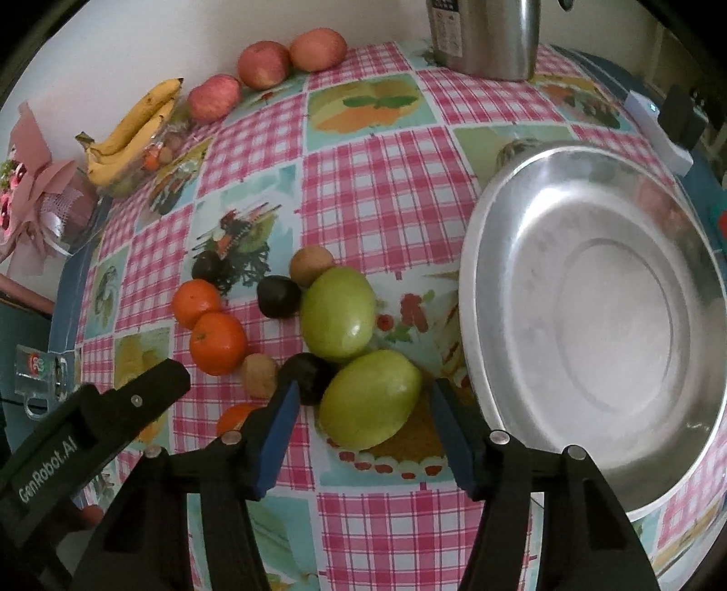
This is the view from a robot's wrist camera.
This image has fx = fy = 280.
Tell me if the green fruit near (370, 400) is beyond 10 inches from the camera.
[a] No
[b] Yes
[a] No
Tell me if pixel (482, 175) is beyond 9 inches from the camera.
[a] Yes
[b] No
[b] No
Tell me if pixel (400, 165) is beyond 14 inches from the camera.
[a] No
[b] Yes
[a] No
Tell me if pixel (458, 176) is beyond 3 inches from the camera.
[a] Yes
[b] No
[a] Yes
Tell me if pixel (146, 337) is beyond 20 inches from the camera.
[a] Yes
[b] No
[b] No
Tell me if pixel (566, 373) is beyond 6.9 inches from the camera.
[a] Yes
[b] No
[b] No
